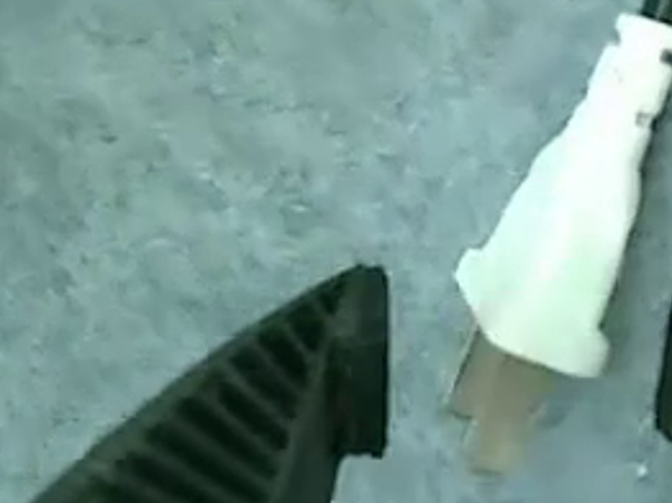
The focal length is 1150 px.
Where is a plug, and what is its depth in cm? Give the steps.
Pixel: (537, 283)
Endpoints: (496, 227), (623, 258)
Span in pixels = √((623 − 496)² + (258 − 227)²) = 131 px
Real span ≈ 1.5 cm
Distance from the camera = focal length × real span ÷ span in pixels = 1150 × 1.5 ÷ 131 = 13.2 cm
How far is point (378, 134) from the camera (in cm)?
14.2
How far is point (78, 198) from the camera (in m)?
0.149
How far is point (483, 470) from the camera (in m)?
0.151
